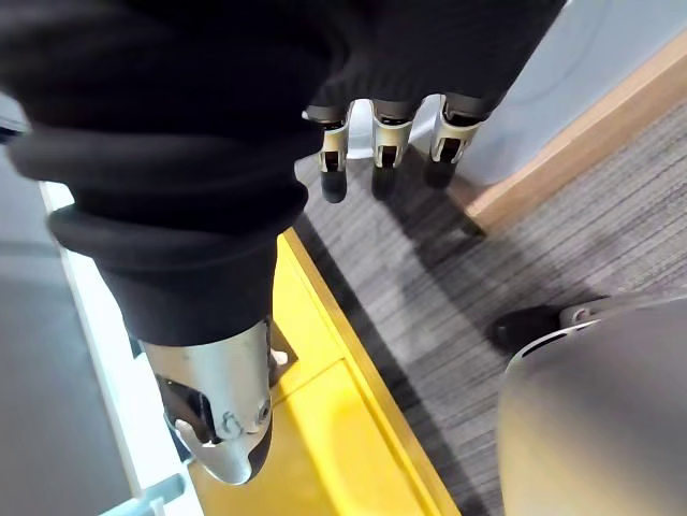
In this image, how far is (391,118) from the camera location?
0.130 metres

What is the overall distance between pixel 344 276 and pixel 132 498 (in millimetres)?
744

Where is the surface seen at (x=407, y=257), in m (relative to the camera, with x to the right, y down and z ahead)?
(0.139, -0.025, 0.631)

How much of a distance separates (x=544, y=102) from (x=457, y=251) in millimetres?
314

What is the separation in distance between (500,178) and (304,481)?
1.620 ft

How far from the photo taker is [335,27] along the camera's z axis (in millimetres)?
50

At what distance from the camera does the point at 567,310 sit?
0.494 m

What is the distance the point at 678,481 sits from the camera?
85 mm

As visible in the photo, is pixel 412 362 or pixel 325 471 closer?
pixel 325 471

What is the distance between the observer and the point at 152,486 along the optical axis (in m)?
0.824

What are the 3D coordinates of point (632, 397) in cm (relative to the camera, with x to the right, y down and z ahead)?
(11.0, 4.7, 11.9)

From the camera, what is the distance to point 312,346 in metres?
0.485

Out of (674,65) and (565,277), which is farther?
(565,277)

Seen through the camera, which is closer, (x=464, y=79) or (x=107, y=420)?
(x=464, y=79)

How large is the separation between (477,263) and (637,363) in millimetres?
451

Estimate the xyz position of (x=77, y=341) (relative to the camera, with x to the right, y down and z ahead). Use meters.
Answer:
(-0.722, 0.198, 0.904)

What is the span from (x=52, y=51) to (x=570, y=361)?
0.201 meters

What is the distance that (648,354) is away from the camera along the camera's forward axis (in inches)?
5.43

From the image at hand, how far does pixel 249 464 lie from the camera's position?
0.214 ft

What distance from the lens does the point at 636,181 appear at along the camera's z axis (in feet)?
1.512

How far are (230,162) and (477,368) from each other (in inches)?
23.80

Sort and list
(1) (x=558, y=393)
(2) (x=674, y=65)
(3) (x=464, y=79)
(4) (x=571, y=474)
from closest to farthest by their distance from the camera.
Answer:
1. (3) (x=464, y=79)
2. (4) (x=571, y=474)
3. (1) (x=558, y=393)
4. (2) (x=674, y=65)

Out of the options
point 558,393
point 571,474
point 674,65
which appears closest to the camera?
point 571,474
